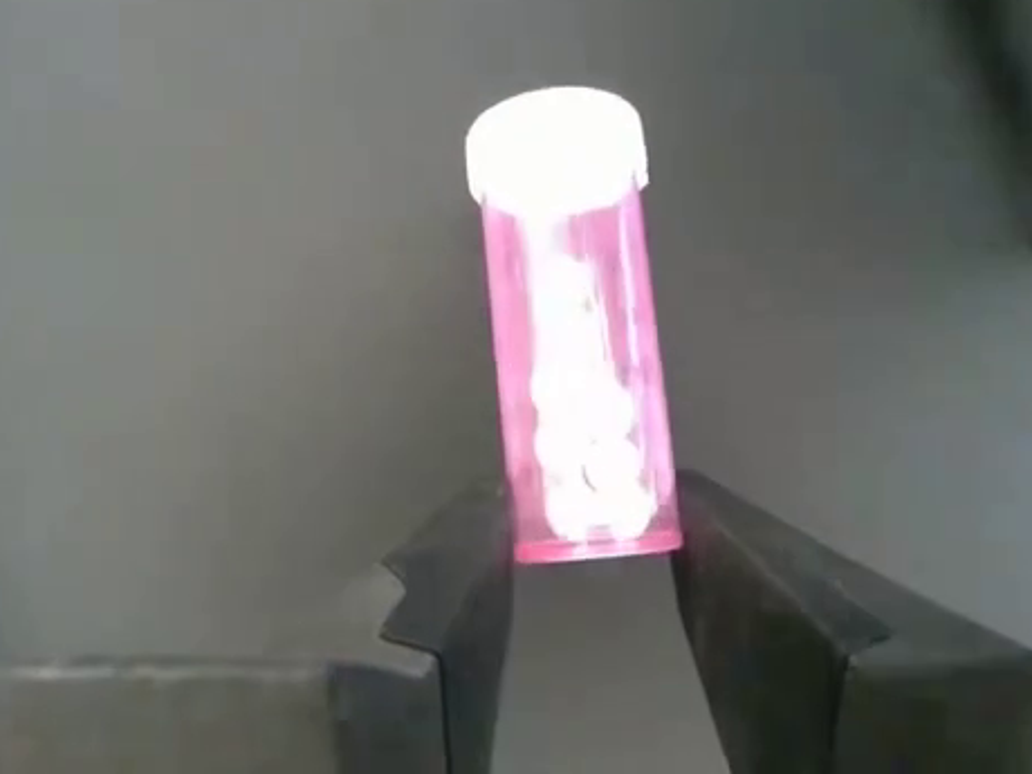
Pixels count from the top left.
Can the hand, opened 2 inches, get around the pink medicine bottle?
(A) Yes
(B) No
-> (A)
What's the depth to the pink medicine bottle?
(A) 4 inches
(B) 2 inches
-> (A)
